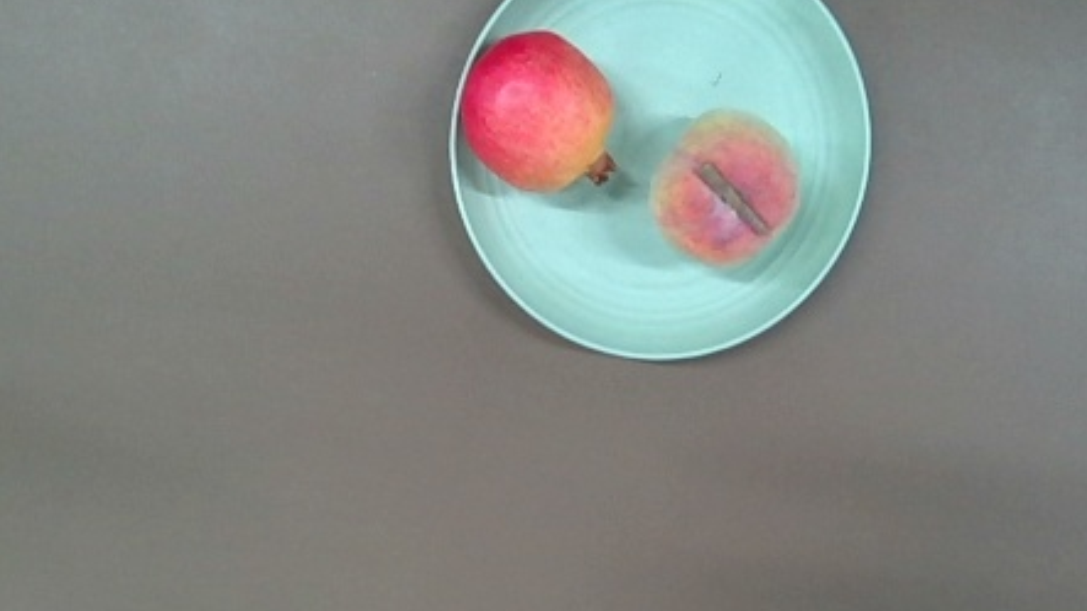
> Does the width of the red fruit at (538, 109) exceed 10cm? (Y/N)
N.
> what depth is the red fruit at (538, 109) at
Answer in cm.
Seen from the camera, the red fruit at (538, 109) lies at a depth of 45.6cm.
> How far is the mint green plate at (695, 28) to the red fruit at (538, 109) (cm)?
The mint green plate at (695, 28) and the red fruit at (538, 109) are 11.8cm apart.
